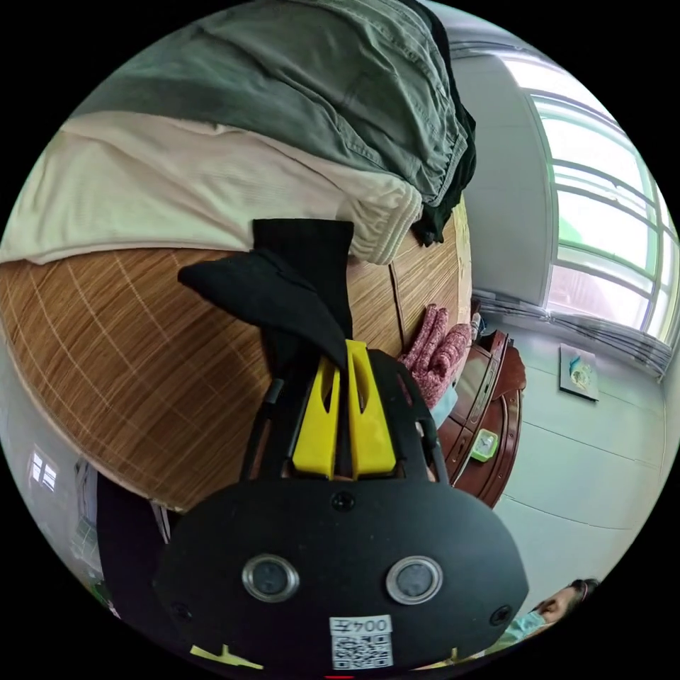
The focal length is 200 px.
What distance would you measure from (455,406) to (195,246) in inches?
62.32

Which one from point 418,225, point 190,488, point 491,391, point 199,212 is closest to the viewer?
point 199,212

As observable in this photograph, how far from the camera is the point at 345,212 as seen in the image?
1.083 feet

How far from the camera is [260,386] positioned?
35.3 cm

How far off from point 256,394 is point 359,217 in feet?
1.308

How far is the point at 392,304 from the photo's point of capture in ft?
1.922

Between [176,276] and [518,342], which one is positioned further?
[518,342]

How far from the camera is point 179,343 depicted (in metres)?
0.235

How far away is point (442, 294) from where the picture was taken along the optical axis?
2.917 feet

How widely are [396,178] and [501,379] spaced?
1.935 metres

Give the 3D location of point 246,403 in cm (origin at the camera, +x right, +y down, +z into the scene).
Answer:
(-17.9, 10.6, 33.9)

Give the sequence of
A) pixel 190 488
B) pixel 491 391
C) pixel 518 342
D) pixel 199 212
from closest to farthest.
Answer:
pixel 199 212, pixel 190 488, pixel 491 391, pixel 518 342

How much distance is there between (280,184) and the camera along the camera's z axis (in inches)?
8.93

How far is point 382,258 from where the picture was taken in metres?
0.418

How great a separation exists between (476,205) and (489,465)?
2311 millimetres

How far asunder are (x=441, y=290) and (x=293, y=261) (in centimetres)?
79.8

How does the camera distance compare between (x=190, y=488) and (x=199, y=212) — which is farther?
(x=190, y=488)

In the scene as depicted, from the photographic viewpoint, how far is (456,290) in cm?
107.5

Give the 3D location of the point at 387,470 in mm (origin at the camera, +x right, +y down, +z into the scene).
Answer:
(15, 43, 61)

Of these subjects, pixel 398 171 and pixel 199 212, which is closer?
pixel 199 212

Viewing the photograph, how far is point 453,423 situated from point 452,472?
0.337m

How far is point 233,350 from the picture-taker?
302 mm

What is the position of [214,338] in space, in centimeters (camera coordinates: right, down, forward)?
(-20.0, -1.3, 27.5)
